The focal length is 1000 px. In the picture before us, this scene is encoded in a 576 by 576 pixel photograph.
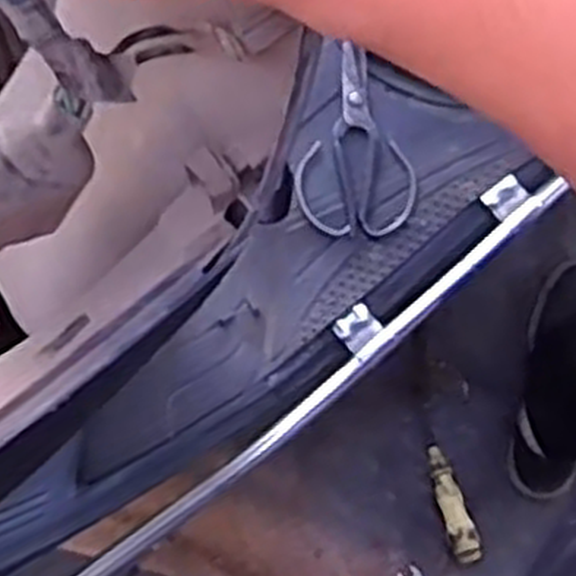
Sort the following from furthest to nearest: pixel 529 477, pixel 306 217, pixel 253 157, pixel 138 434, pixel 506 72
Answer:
1. pixel 529 477
2. pixel 306 217
3. pixel 138 434
4. pixel 253 157
5. pixel 506 72

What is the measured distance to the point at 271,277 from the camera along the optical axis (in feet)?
2.94

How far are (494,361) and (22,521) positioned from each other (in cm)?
65.9

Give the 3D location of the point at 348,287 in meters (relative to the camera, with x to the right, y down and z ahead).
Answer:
(0.055, -0.001, 0.897)

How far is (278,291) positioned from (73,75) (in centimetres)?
57.2

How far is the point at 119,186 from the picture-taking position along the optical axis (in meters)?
0.41

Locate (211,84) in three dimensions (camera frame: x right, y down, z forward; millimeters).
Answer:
(-29, -76, 385)

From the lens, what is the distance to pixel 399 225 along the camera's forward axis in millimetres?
898

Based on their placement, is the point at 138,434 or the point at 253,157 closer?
the point at 253,157

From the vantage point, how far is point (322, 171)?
0.90 m

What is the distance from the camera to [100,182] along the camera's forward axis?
40.9 centimetres

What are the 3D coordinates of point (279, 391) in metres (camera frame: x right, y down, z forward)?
(-0.007, 0.092, 0.884)

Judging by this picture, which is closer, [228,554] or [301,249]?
[301,249]

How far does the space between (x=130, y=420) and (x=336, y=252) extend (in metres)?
0.25

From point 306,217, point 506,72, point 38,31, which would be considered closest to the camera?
point 506,72

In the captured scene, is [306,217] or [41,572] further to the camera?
[41,572]

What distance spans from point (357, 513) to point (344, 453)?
6.9cm

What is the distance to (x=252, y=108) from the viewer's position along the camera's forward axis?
0.37 metres

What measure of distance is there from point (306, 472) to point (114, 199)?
73.6 cm

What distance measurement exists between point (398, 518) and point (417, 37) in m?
0.87

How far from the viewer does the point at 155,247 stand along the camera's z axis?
1.267 ft

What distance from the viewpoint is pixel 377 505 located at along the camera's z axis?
1.08 m

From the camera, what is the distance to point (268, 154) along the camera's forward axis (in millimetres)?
361
